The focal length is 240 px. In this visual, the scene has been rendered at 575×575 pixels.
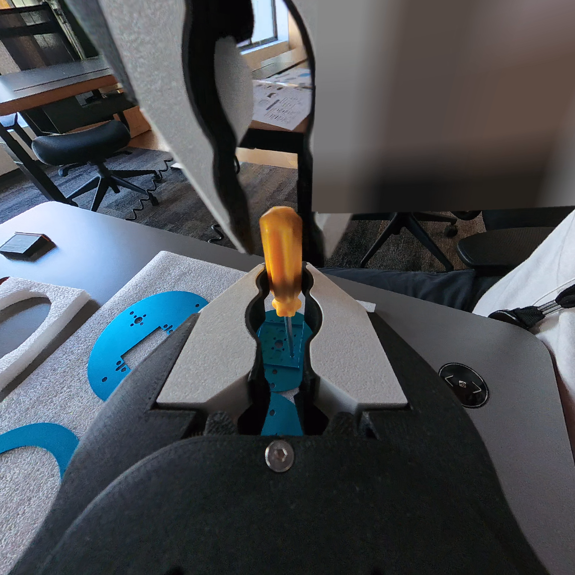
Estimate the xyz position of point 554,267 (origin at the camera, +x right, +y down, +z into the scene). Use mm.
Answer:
(245, -18, 221)

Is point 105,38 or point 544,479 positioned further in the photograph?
point 544,479

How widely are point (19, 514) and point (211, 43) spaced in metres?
0.282

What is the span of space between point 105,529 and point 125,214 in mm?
2123

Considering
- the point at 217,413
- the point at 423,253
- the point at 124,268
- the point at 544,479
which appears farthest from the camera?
the point at 423,253

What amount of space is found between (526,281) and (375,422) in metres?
0.299

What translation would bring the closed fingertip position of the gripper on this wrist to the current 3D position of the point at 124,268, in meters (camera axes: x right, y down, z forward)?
(-0.211, -0.011, 0.160)

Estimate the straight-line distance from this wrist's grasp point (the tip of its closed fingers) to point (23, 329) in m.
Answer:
0.310

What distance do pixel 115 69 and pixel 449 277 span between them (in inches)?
19.18

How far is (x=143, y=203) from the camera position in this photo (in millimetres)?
1825

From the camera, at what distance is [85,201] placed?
189.3cm

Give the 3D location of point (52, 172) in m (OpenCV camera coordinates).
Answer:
(-2.212, -1.077, 2.268)

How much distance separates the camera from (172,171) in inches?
84.60

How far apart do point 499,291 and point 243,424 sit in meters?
0.323

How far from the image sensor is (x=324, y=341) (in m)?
0.082

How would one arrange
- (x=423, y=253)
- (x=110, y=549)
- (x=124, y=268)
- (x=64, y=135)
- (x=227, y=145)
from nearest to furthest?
(x=110, y=549), (x=227, y=145), (x=124, y=268), (x=423, y=253), (x=64, y=135)

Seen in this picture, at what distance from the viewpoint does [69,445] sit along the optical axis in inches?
7.10

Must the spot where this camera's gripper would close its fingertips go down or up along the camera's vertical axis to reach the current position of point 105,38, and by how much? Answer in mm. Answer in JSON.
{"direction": "up", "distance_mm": 52}

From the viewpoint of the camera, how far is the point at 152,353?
78mm

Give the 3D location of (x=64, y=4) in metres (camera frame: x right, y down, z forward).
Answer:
(-1.927, -2.450, 2.088)

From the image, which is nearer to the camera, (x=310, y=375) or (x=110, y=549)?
(x=110, y=549)

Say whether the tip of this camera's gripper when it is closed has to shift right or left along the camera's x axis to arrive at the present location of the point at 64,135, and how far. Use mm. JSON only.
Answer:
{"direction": "left", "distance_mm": 1350}

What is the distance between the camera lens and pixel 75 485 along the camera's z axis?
49 mm

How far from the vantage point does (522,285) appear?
254mm

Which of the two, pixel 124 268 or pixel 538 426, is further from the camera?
pixel 124 268

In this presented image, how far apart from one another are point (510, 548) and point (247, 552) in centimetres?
4.5

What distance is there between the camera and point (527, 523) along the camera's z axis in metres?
0.140
